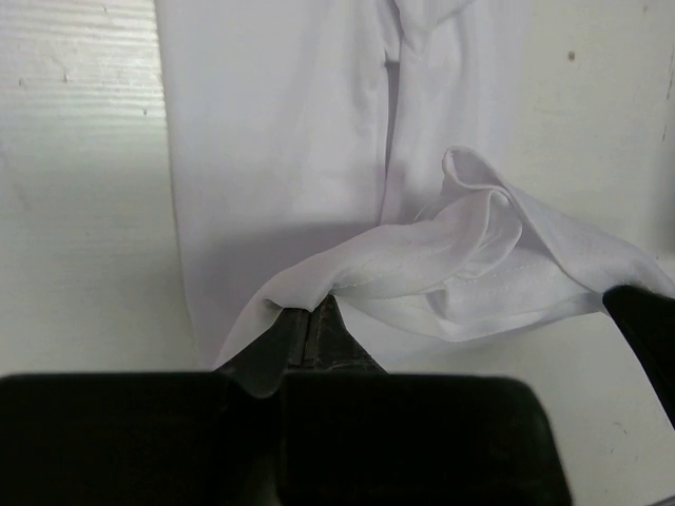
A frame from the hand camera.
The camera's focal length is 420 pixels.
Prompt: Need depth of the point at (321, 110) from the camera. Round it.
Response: 23 centimeters.

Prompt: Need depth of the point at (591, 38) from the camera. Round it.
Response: 29 centimeters.

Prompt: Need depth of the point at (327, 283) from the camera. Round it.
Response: 14 centimeters.

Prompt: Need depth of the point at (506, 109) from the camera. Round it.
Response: 28 centimeters.

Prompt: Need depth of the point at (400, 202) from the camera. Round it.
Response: 26 centimeters.

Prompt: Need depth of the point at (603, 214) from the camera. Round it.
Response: 34 centimeters.

